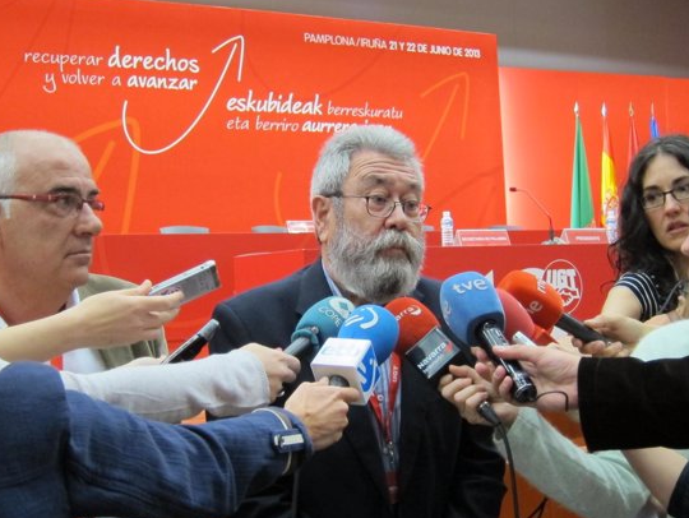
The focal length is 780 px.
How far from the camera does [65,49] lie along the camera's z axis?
5746 millimetres

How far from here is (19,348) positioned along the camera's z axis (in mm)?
1398

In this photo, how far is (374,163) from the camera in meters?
1.98

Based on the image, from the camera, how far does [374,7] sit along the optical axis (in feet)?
25.1

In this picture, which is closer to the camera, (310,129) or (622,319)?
(622,319)

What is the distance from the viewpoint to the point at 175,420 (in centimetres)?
137

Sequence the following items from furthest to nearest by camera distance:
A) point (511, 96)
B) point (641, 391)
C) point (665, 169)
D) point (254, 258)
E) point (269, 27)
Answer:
point (511, 96), point (269, 27), point (254, 258), point (665, 169), point (641, 391)

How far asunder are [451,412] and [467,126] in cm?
554

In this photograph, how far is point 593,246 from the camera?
4.39 m

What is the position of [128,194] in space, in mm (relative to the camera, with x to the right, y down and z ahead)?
(-1626, -484, 5877)

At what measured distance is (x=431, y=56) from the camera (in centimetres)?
693

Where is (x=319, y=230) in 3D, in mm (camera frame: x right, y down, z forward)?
(-66, -76, 2067)

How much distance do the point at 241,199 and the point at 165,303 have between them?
15.4 feet

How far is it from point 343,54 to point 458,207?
1.65 meters

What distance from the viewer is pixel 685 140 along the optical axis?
8.57 feet

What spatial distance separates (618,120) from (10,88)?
231 inches

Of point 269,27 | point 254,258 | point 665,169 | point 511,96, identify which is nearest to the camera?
point 665,169

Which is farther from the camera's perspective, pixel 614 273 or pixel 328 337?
pixel 614 273

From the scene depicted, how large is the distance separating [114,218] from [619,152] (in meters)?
5.23

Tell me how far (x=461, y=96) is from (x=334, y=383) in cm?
602

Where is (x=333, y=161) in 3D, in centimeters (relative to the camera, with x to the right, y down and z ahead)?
(-3, -25, 204)

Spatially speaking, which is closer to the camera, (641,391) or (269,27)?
(641,391)

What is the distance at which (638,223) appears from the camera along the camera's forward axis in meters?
2.62
